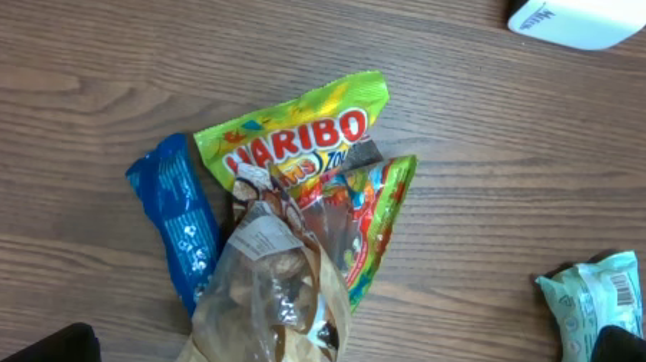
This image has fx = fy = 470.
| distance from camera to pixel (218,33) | 35.5 centimetres |
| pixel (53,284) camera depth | 35.2 centimetres |
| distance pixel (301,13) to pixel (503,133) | 18.7 centimetres |
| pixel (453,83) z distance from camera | 37.0 centimetres |
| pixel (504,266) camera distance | 37.9 centimetres |
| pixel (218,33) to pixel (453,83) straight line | 18.7 centimetres |
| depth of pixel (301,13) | 35.9 centimetres |
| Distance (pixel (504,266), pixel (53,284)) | 35.3 centimetres |
